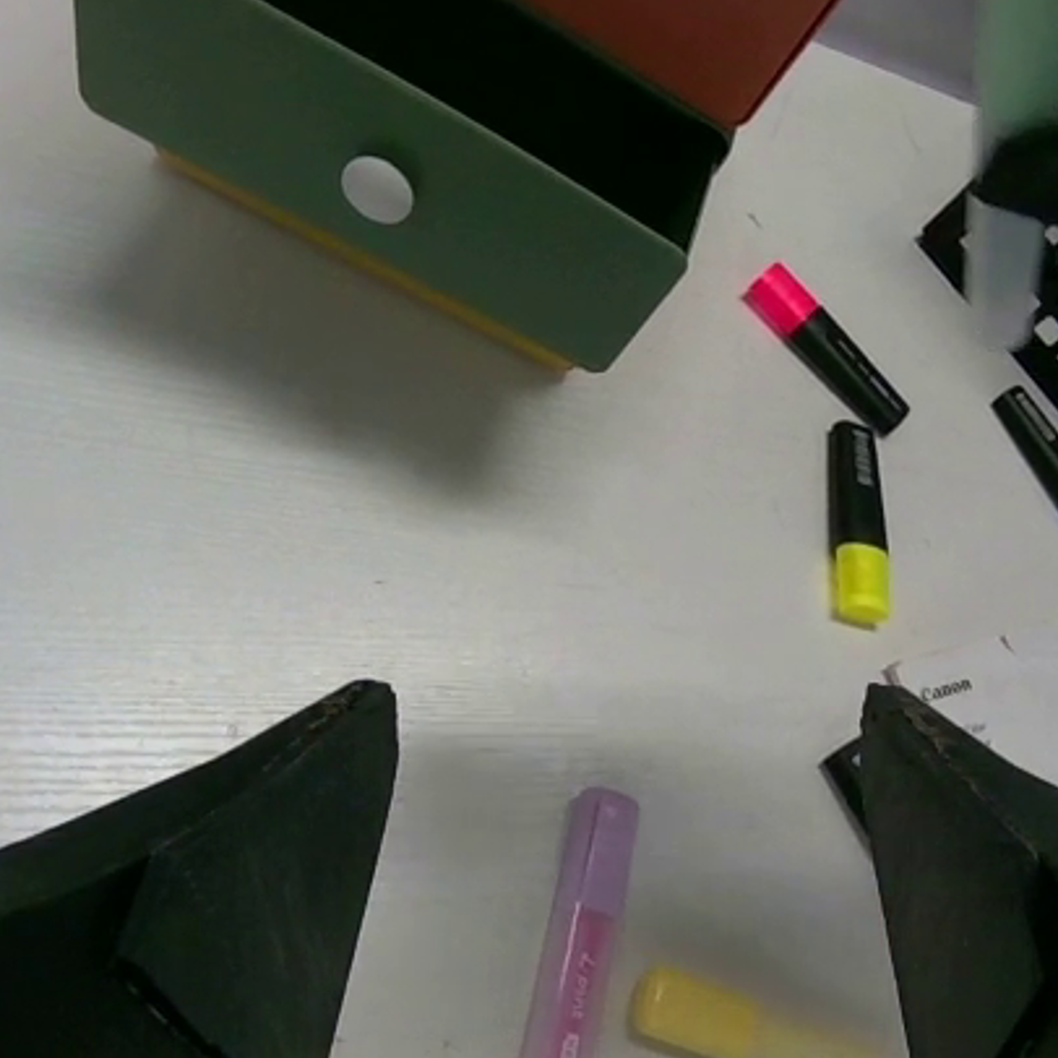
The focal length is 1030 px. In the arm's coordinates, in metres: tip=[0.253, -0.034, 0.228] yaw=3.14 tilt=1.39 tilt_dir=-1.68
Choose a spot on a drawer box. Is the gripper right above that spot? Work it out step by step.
Drawer box: pixel (277, 71)
Spot straight below the gripper: (323, 926)
Error right in the image: about -0.070 m
Error up in the image: about 0.212 m
Image right, in the arm's axes = (cos(yaw), sin(yaw)) = (cos(3.14), sin(3.14)) = (-1.000, 0.002)
Image up, in the arm's axes = (-sin(yaw), cos(yaw)) = (-0.002, -1.000)
Move = error right * image right + error up * image up = -0.070 * (-1.000, 0.002) + 0.212 * (-0.002, -1.000) = (0.070, -0.212) m
Goal = tip + move = (0.253, -0.034) + (0.070, -0.212) = (0.323, -0.246) m
Distance to move = sqrt(0.070^2 + (-0.212)^2) = 0.223 m
Lined up (within 0.02 m)? 0.223 >= 0.02, so no
